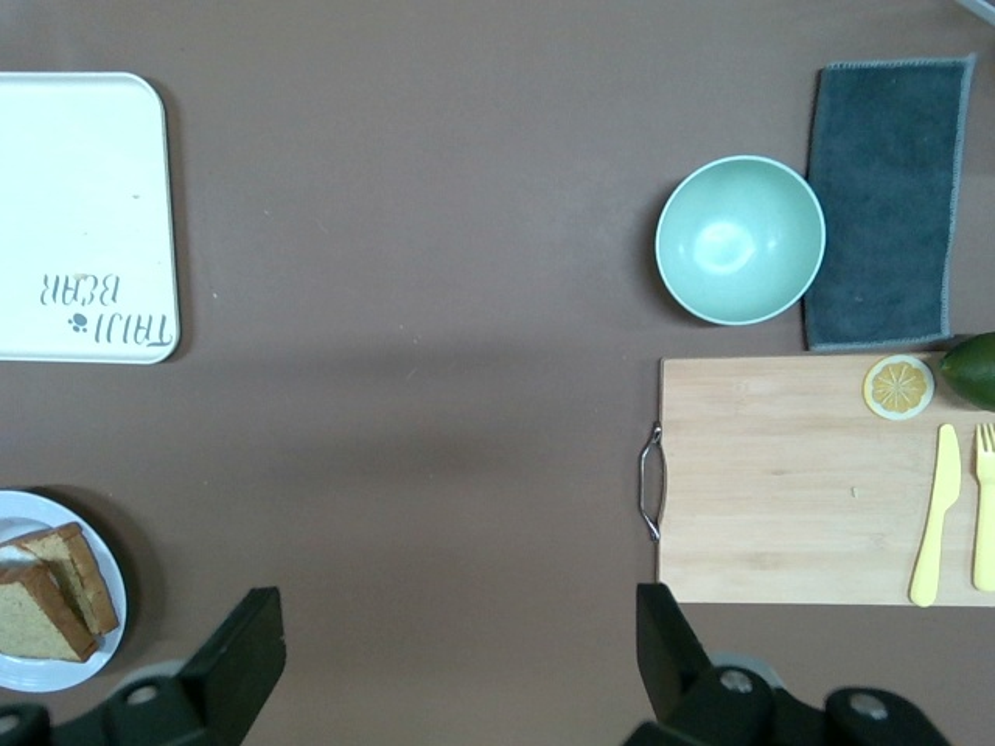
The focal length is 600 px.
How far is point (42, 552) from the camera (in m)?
0.576
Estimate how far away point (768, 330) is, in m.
0.538
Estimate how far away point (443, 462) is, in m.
0.579
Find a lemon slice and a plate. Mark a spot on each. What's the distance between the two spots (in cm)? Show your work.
Lemon slice: at (899, 384), depth ≈ 52.5 cm
Plate: at (87, 263), depth ≈ 57.6 cm
Offset in the image plane ≈ 75.9 cm
Depth offset = 57.6 − 52.5 = 5.1 cm
Straight-line distance = √(offset in the image plane² + depth offset²) = √(75.9² + 5.1²) = 76.1 cm
